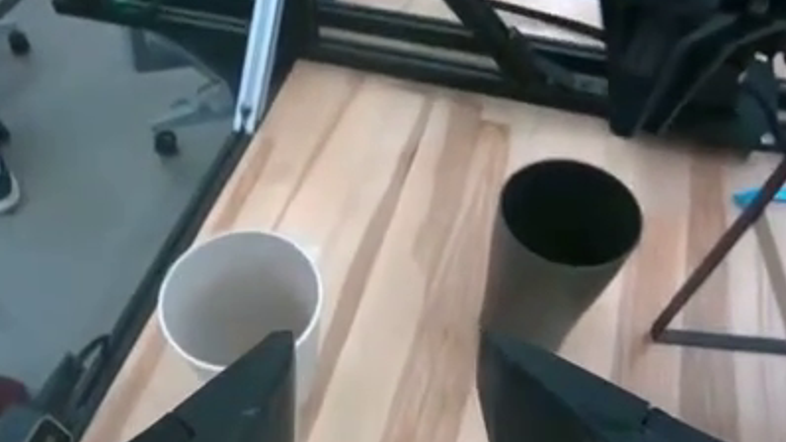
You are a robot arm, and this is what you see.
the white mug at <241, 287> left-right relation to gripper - left
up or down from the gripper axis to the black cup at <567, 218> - down
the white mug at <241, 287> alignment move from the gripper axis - left: 6.2cm and down: 10.7cm
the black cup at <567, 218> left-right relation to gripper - right
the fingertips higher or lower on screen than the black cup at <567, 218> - lower
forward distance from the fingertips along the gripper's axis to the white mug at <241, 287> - 25.8cm
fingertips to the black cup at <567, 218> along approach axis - 26.9cm
